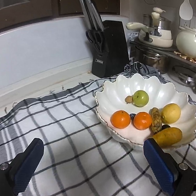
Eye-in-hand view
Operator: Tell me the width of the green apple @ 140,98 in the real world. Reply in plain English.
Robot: The real-world width of the green apple @ 140,98 is close to 4.8 cm.
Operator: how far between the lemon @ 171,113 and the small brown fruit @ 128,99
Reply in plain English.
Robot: The estimated distance from the small brown fruit @ 128,99 to the lemon @ 171,113 is 13.7 cm.
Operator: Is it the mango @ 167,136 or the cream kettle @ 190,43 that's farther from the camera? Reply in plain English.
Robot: Ranking the mango @ 167,136 and the cream kettle @ 190,43 by depth, the farther comes out as the cream kettle.
